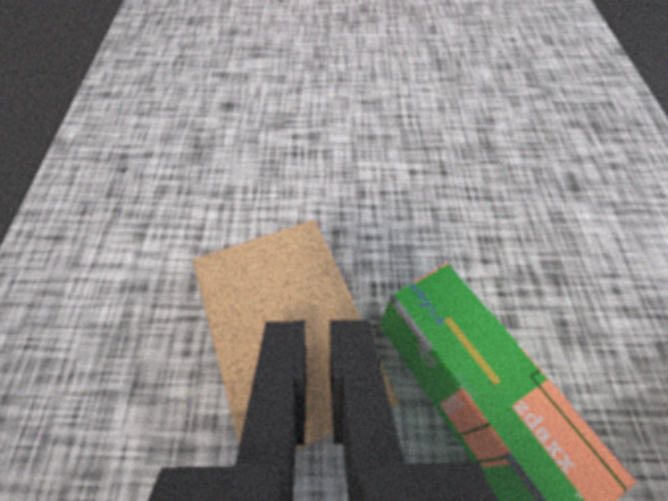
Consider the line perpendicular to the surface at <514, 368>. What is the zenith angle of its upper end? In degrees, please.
0
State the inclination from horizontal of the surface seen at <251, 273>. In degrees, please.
0
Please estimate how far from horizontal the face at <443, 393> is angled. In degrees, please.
90
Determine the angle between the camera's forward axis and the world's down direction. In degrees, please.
29
